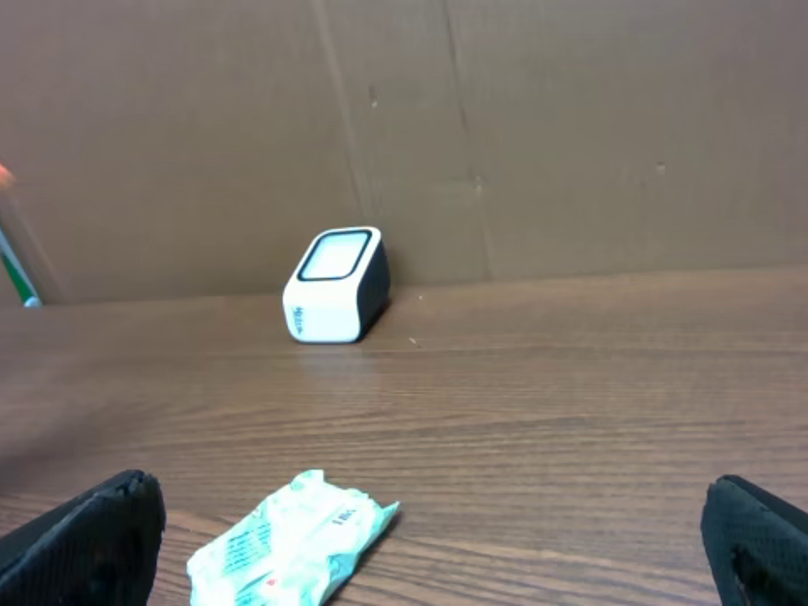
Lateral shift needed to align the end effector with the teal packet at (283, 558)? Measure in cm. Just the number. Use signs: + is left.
+9.0
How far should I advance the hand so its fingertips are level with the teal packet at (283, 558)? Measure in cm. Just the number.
14.1
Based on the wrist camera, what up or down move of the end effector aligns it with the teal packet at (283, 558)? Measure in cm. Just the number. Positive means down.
+18.3
